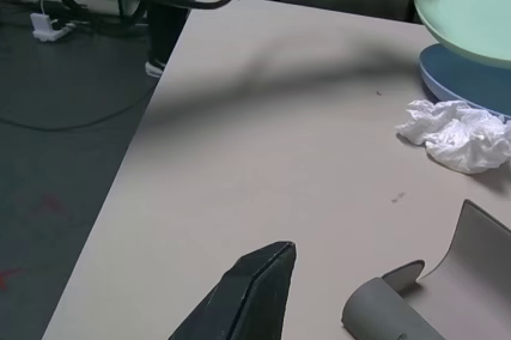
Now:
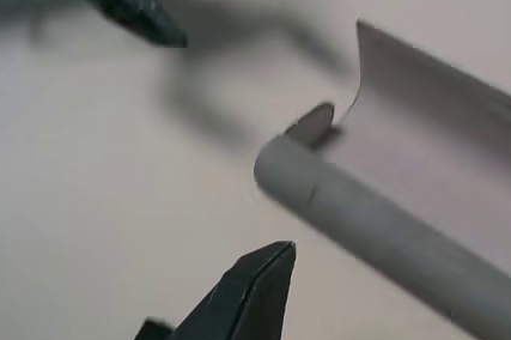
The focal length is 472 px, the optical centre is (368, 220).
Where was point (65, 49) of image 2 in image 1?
[196, 156]
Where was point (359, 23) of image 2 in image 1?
[466, 201]
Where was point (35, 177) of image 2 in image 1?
[141, 255]
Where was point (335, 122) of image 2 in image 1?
[419, 279]
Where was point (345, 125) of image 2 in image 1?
[426, 283]
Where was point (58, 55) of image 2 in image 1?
[188, 159]
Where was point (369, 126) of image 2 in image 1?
[449, 289]
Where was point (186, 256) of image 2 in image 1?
out of view
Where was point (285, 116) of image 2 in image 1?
[374, 261]
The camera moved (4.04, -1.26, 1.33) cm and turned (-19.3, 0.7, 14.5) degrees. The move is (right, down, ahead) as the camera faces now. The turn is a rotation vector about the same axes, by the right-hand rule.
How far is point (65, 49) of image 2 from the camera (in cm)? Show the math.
Match in image 1: (196, 156)
Lens distortion: too large to triangulate
Depth ≈ 28.1 cm
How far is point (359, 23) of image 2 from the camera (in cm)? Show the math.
Match in image 1: (466, 201)
Lens distortion: small
Corrected for the turn = (466, 201) rotated by (19.3, -0.7, -14.5) degrees = (438, 9)
Disparity in x = 438 − 359 = 79 px
Pixels from centre = 438 − 368 = 70 px
Depth = (focal length × move right − pixels from centre × move ahead) / disparity = (472 × 4.04 − 70 × 1.33) / 79 = (1906.88 − 93.1) / 79 = 1813.78 / 79 = 23.0 cm
